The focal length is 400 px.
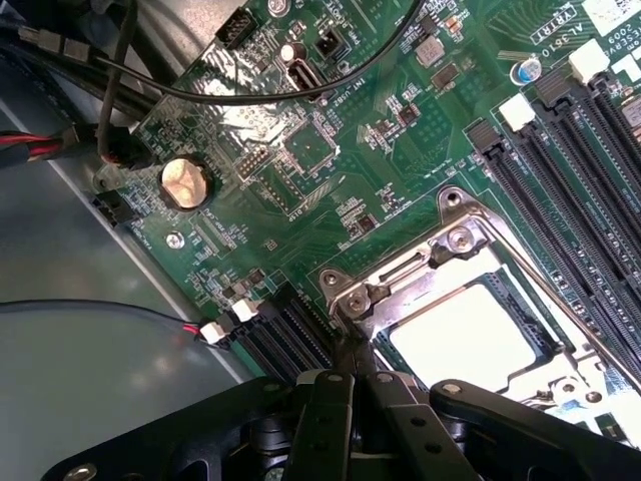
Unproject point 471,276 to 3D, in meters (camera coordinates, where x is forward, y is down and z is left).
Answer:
(0.139, 0.011, -0.054)

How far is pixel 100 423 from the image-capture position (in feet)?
0.417

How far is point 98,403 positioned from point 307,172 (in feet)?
0.353

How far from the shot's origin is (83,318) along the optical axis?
0.467ft

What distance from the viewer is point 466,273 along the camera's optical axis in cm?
13.9

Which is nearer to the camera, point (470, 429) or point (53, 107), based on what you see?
point (470, 429)

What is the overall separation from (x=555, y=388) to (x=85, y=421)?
16.5 cm

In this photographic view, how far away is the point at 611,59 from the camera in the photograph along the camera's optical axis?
0.379 feet

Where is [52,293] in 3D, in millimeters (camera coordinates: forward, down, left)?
(138, 17, 94)

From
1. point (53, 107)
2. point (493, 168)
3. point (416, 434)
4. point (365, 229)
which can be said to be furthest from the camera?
point (53, 107)

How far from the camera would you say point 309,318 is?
0.546 ft

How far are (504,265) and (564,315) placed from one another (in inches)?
1.17

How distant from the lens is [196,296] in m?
0.182

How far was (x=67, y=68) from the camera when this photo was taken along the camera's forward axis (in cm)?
16.0

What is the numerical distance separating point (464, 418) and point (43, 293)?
0.139 metres

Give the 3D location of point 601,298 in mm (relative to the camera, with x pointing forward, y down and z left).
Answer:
(135, 18, -97)

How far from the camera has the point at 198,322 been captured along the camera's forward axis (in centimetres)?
18.1

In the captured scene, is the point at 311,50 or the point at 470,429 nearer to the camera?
the point at 470,429

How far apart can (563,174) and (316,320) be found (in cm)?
10.6

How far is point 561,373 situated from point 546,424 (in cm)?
7.3

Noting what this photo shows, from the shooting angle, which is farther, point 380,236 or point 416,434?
point 380,236

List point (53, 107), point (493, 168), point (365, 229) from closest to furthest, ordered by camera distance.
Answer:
point (493, 168) < point (365, 229) < point (53, 107)

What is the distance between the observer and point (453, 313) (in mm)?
146
